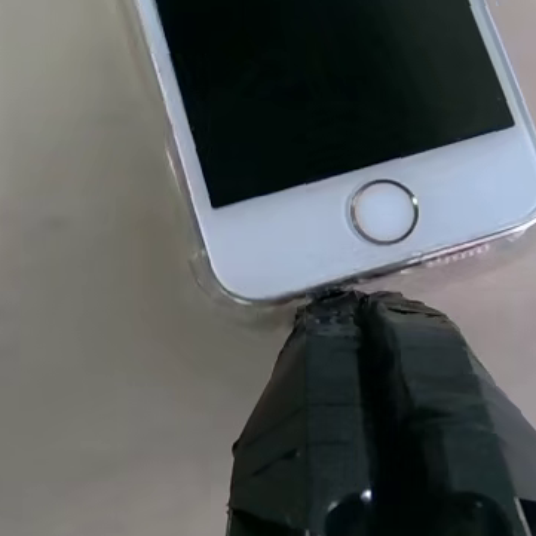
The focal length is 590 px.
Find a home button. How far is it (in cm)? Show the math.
Pixel: (385, 211)
Opposite edges: (351, 212), (416, 212)
Apparent size = 416 − 351 = 65 px
Actual size ≈ 1.1 cm
Distance = focal length × actual size ÷ apparent size = 590 × 1.1 ÷ 65 = 10.0 cm
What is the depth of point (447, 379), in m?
0.066
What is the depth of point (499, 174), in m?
0.102
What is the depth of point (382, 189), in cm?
9.9
